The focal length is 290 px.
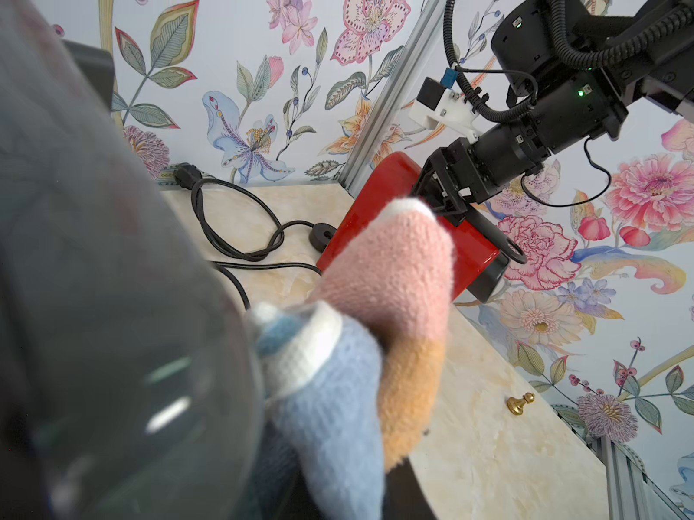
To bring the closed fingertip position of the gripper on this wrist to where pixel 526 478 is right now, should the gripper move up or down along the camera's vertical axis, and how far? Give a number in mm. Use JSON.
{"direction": "down", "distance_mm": 222}

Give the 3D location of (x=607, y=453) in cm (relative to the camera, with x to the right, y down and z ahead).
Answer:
(45.6, 31.7, 50.4)

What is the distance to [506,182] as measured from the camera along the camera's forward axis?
0.304m

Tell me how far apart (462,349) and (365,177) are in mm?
451

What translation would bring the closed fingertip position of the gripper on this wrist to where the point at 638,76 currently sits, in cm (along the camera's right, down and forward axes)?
(23.0, -18.6, 12.6)

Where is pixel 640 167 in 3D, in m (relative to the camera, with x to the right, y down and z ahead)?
(0.457, -0.135, 0.437)

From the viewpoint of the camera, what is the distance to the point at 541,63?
24.7 cm

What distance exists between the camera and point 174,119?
397 mm

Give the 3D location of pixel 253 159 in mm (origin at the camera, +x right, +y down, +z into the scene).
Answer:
(-170, -173, 533)

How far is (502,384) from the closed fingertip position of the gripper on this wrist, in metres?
0.494

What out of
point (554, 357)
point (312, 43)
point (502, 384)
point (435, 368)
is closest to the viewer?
point (435, 368)

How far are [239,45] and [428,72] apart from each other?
0.395 metres

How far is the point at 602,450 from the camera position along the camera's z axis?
516 mm

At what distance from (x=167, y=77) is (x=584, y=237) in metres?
0.673

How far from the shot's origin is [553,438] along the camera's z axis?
45.9 cm

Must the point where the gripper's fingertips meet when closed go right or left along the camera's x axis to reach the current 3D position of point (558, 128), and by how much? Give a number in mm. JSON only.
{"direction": "right", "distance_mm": 192}

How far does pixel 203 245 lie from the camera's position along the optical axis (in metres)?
0.388

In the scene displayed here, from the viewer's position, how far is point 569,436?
483mm

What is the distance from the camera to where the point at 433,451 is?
0.348 meters

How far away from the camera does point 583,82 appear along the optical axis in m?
0.241

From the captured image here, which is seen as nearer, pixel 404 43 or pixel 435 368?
pixel 435 368

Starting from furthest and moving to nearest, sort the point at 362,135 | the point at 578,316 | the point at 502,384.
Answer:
the point at 362,135 → the point at 578,316 → the point at 502,384

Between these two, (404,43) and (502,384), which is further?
(404,43)

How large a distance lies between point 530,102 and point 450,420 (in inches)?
14.24

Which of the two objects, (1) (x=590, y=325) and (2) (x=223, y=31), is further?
(1) (x=590, y=325)

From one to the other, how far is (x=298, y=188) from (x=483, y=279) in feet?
1.325

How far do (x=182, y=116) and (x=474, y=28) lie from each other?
0.535 m
